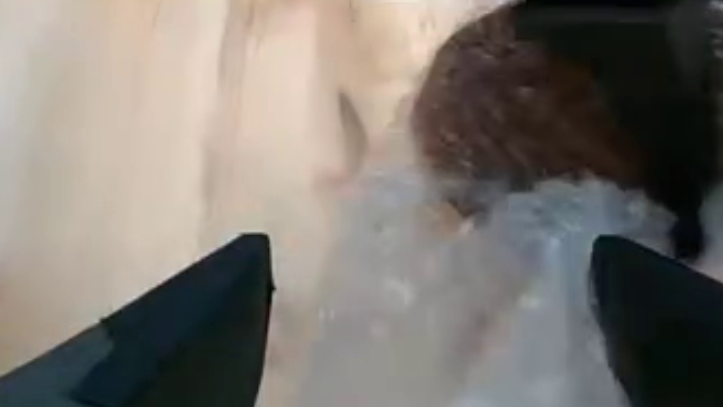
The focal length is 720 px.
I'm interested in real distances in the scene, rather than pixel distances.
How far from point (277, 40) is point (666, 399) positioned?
0.915ft

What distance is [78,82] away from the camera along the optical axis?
0.343 m

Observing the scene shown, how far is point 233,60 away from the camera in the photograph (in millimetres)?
332

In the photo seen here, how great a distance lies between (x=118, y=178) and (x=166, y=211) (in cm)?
3.2

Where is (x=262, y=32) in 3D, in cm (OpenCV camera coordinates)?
(-4.8, -8.3, 34.1)

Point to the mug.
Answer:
[525,116]

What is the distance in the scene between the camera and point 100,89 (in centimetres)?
33.7

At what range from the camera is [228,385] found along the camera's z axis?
0.280 feet

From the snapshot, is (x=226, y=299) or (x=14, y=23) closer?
(x=226, y=299)

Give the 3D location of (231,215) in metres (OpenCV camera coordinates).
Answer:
(-0.051, 0.004, 0.281)

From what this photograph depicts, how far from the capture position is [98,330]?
0.246ft

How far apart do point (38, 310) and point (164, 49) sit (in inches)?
5.46

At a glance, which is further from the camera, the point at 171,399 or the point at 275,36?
the point at 275,36

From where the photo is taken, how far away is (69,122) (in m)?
0.328

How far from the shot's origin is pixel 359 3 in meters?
0.342

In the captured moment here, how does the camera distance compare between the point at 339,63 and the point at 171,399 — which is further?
the point at 339,63

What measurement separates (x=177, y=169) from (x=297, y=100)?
0.191 feet

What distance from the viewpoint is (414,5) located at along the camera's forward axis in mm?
335
